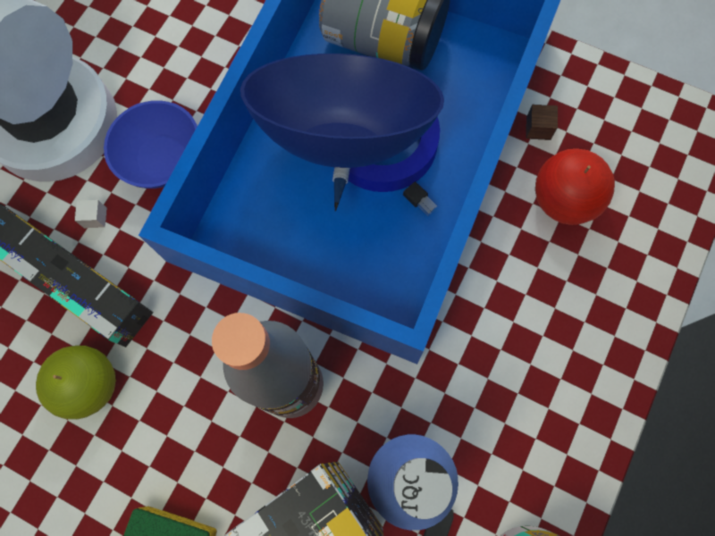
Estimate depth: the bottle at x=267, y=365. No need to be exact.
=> Approx. 15 inches
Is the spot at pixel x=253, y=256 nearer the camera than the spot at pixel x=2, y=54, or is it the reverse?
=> The spot at pixel x=2, y=54
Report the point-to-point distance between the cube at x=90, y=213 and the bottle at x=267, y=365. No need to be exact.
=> Approx. 13 inches
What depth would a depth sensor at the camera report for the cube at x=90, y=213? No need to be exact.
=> Approx. 24 inches
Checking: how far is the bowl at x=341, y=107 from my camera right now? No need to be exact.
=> Approx. 24 inches
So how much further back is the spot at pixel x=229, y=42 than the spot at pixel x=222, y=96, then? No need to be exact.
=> Approx. 4 inches
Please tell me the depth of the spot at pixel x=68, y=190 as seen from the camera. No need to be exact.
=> Approx. 25 inches
